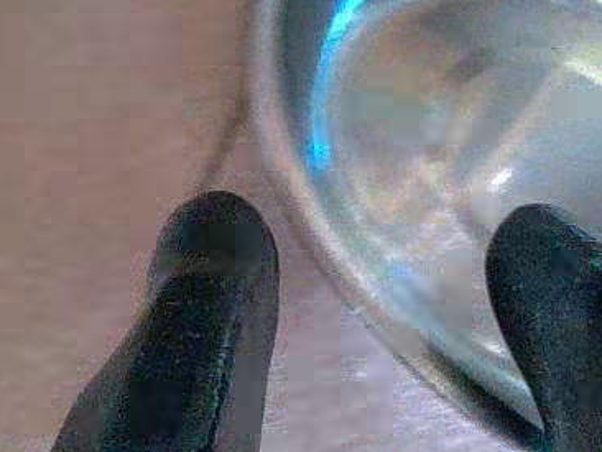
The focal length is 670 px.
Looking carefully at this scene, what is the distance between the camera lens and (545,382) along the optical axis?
81 millimetres

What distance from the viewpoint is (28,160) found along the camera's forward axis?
14.0cm

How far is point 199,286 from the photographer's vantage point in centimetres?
7.5

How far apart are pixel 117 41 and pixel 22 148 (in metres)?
0.034

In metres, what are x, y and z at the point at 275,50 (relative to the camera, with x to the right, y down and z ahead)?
(-0.006, -0.039, 0.146)

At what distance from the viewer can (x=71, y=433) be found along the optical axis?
0.213 feet

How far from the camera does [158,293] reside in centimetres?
7.6

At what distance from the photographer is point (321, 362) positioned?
0.431 ft

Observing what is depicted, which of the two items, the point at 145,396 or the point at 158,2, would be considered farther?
the point at 158,2

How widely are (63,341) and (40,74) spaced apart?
6.1cm

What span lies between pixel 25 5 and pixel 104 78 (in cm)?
2.7

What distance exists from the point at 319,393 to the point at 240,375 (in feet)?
0.204

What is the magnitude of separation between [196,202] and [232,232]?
0.014m

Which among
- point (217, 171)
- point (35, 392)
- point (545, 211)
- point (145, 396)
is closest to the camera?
point (145, 396)

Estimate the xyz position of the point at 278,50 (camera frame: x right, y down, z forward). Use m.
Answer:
(-0.005, -0.039, 0.147)

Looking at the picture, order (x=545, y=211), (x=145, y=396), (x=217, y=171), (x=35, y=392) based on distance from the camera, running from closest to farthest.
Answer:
(x=145, y=396), (x=545, y=211), (x=35, y=392), (x=217, y=171)

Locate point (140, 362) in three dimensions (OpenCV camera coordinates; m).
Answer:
(-0.016, 0.013, 0.066)

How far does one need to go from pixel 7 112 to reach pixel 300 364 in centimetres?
8.2

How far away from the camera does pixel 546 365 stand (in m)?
0.080

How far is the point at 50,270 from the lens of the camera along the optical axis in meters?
0.132

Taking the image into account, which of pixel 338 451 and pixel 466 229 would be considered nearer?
pixel 338 451

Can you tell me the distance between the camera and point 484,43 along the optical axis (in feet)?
0.617

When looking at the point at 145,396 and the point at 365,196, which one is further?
the point at 365,196
